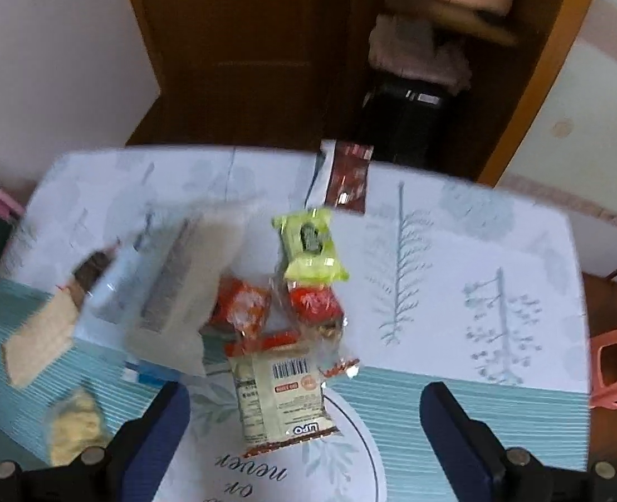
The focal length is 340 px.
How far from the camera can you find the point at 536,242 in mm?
293

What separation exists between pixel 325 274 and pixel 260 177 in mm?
134

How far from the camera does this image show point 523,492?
0.165 ft

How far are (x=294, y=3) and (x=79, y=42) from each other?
0.748m

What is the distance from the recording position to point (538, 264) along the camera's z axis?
28.1cm

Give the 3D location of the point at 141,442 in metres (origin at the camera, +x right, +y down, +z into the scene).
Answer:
(-0.044, 0.049, 0.071)

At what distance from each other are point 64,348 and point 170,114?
1373mm

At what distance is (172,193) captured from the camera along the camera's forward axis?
323 mm

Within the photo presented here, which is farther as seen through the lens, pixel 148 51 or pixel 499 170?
pixel 148 51

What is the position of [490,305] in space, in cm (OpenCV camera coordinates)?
(15.7, 4.3, 26.1)

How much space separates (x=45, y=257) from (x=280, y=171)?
274 mm

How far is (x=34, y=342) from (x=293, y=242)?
261 mm

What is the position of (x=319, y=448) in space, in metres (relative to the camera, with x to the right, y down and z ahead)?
(0.008, 0.138, 0.210)

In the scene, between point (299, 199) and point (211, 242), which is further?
point (299, 199)

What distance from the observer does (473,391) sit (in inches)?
8.91

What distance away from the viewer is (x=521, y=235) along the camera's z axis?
0.296 m

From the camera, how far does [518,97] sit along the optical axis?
53.9 cm

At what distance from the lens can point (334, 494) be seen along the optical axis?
0.633 ft

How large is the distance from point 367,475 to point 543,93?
70.0 centimetres

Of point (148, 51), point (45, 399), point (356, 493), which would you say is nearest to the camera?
point (356, 493)

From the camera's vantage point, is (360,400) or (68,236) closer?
(360,400)

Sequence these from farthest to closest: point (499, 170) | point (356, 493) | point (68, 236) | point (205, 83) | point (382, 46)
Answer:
point (205, 83) > point (382, 46) > point (499, 170) > point (68, 236) > point (356, 493)

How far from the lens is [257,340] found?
0.766ft
